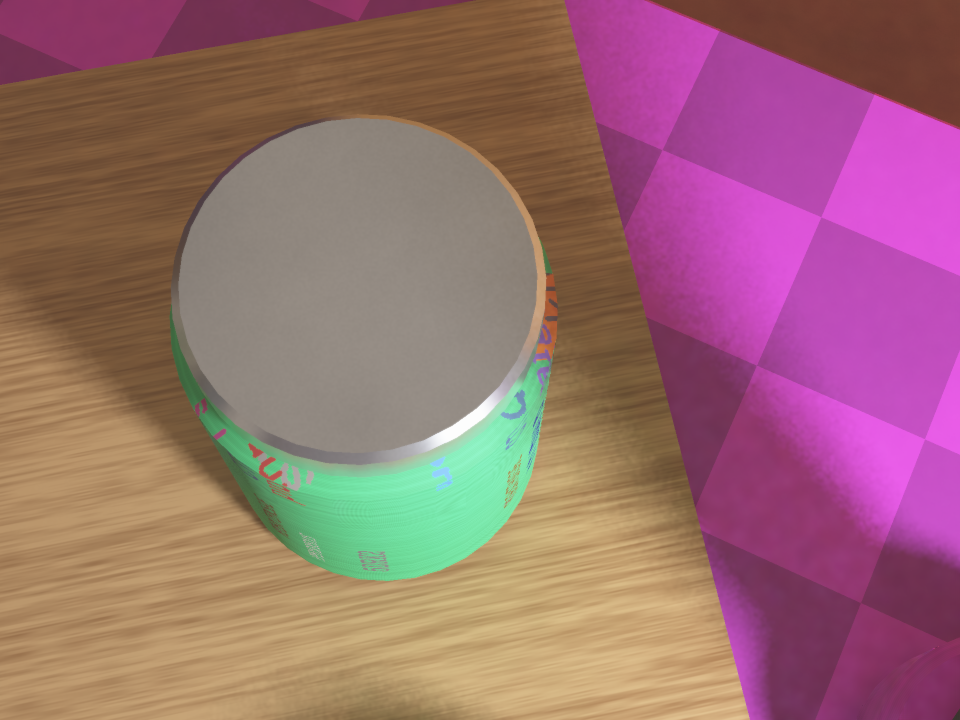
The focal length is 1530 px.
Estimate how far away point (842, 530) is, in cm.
44.3
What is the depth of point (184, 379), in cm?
34.2
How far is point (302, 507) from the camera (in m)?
0.352
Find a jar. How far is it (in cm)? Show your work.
Pixel: (367, 341)
Edge pixels: (205, 428), (546, 257)
Apparent span = sqrt((546 - 205)^2 + (428 - 257)^2) = 381 px
Actual span: about 8.5 cm
Depth = focal length * actual span / apparent span = 1530 * 8.5 / 381 = 34.1 cm
